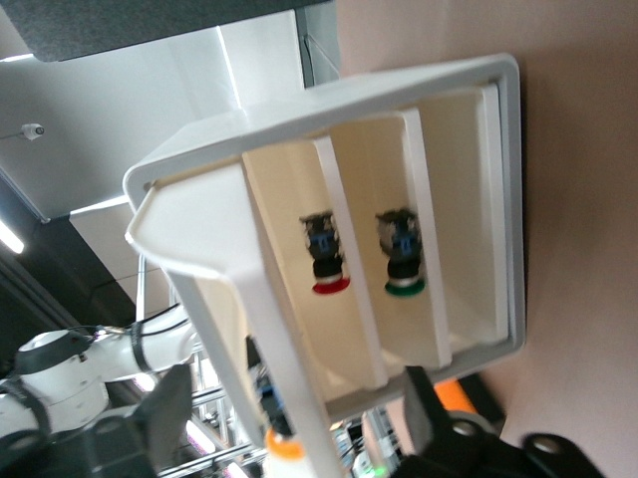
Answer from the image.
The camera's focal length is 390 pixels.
red-capped button (x, y): (326,261)
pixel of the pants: no pants visible
